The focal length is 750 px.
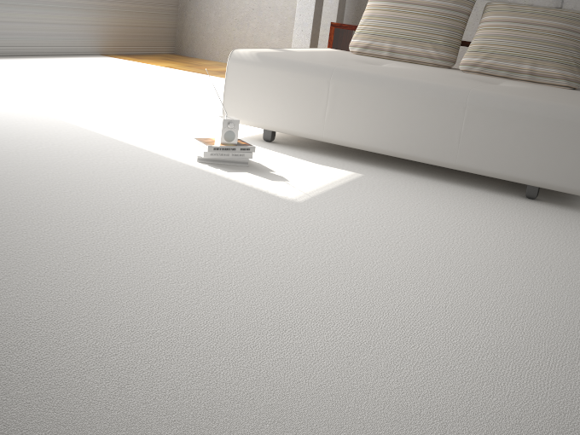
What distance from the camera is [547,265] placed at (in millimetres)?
2852

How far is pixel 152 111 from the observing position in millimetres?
5050

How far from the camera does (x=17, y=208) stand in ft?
8.94

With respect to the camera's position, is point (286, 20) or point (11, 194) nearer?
point (11, 194)

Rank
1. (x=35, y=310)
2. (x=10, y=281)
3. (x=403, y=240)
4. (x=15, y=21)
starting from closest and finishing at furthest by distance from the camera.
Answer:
(x=35, y=310) → (x=10, y=281) → (x=403, y=240) → (x=15, y=21)

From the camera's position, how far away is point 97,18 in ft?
25.8

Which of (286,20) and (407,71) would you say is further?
(286,20)

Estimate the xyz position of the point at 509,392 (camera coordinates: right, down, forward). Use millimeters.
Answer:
(531, 422, 1846)

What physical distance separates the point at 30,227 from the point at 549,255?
76.8 inches

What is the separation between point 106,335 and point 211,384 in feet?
1.08

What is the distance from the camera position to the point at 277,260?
2.54 metres

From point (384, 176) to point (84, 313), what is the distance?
91.5 inches

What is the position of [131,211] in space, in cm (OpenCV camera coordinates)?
(-60, -3, 286)

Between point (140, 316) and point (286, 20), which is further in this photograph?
point (286, 20)

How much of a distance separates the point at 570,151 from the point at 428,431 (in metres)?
2.44

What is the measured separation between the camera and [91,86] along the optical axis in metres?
5.78

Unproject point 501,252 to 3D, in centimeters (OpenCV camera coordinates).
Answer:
(82, 14, 294)

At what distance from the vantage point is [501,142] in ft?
12.5

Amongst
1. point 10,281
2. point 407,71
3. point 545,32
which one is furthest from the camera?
point 545,32

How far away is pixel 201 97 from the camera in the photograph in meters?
5.95

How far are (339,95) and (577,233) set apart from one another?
4.89ft

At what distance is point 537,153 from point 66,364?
276 centimetres

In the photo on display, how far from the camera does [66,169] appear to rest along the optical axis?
3.33m
